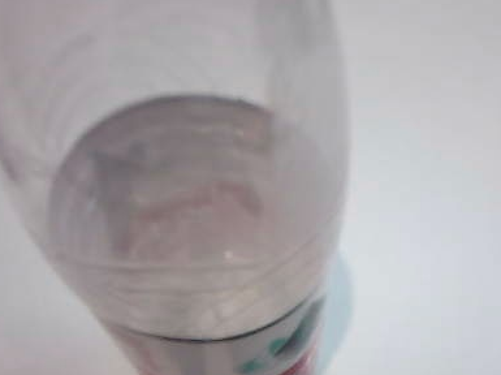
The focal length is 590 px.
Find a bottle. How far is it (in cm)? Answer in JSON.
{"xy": [158, 70], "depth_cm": 30.8}
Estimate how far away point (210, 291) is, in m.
0.255
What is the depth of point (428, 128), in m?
0.298
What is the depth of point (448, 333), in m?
0.251
